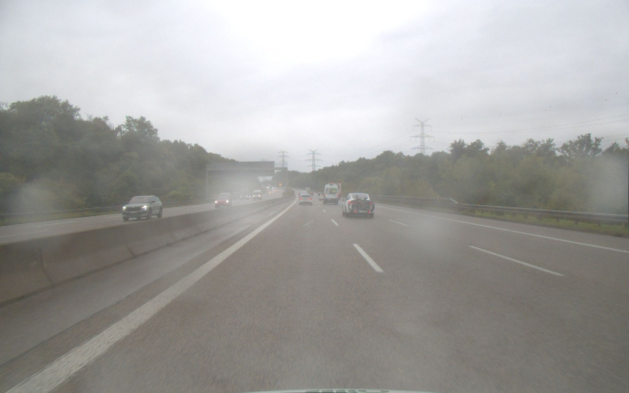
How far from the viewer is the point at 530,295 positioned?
818 cm

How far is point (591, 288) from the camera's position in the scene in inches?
347

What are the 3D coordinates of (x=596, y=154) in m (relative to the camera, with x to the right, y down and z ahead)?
(17.88, -2.37, 34.17)

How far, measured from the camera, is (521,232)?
847 inches

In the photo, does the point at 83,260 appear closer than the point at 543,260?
Yes

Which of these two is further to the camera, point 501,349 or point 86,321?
point 86,321

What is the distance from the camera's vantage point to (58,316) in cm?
660

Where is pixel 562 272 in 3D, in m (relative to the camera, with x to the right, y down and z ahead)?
(4.86, 1.51, 10.58)

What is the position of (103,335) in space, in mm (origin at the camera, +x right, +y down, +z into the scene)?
(-2325, 1460, 5691)

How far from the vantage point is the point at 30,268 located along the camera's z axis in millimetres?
8317

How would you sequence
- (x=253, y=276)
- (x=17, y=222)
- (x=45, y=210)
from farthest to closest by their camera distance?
(x=45, y=210) > (x=17, y=222) > (x=253, y=276)

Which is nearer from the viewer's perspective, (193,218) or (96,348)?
(96,348)

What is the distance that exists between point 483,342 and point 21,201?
51.9 m

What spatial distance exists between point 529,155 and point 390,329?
43458 millimetres

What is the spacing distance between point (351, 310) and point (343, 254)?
6589mm

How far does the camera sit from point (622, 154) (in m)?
33.3

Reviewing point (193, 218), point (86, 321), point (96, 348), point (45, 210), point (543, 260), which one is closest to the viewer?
point (96, 348)

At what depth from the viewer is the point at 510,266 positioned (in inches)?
451

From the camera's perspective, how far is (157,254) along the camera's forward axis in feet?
44.8

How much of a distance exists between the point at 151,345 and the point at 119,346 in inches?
12.3

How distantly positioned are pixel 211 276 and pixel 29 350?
4733mm

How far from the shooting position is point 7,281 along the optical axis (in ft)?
24.9

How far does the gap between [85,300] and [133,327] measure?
81.9 inches
